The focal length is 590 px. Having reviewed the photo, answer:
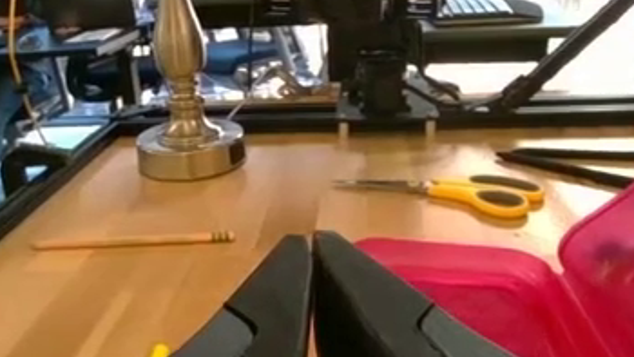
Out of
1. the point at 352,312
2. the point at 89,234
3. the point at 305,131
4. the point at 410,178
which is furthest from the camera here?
the point at 305,131

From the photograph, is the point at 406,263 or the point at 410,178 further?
the point at 410,178

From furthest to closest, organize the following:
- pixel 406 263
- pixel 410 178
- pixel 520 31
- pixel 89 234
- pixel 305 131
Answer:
pixel 520 31, pixel 305 131, pixel 410 178, pixel 89 234, pixel 406 263

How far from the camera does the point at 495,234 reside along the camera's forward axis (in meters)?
0.499

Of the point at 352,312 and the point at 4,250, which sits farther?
the point at 4,250

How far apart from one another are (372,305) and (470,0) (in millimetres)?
1246

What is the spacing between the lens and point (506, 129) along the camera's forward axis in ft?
2.466

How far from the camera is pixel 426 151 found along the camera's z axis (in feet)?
2.256

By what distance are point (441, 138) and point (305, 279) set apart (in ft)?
2.168

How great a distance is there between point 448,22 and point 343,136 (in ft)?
1.441

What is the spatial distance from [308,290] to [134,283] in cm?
39.4

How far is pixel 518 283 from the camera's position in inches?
16.20

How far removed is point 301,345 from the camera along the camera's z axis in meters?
0.066

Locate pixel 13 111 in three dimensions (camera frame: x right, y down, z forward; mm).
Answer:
(-1350, -297, 2474)

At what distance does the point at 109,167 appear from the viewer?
68.1 cm

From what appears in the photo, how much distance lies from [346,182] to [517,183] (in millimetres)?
164

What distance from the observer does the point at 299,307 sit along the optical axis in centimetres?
7.6

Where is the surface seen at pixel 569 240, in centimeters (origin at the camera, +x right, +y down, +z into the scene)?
(16.2, 4.0, 39.9)

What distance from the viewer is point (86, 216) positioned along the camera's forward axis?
0.559m

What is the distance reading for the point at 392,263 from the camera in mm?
445

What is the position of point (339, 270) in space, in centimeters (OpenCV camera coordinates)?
(0.3, 1.4, 9.0)

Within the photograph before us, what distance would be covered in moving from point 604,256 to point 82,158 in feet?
1.829
